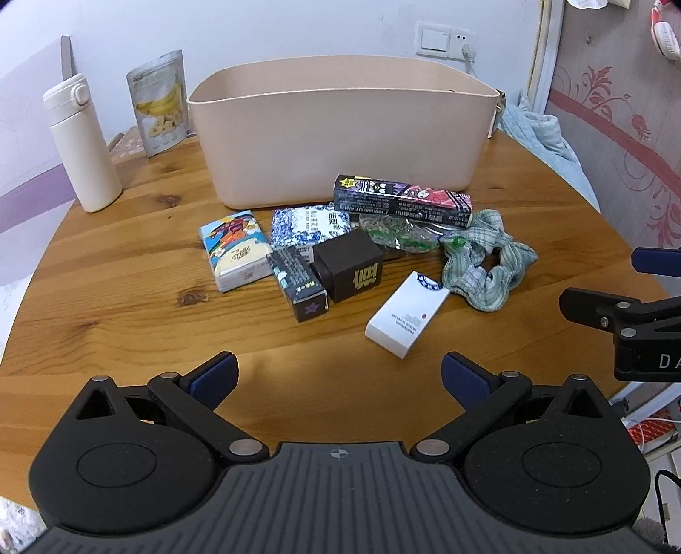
<question>To end up at the green wrapped packet, does the banana-chip pouch have to move farther from the camera or closer to it?</question>
<answer>closer</answer>
<question>In this wrist-camera image, is the banana-chip pouch farther from the camera than the long dark carton at (402, 204) or closer to it?</question>
<answer>farther</answer>
<question>From the viewpoint of the camera, is the colourful tissue pack at (233, 251) to the right or left of the green wrapped packet?</question>
<answer>left</answer>
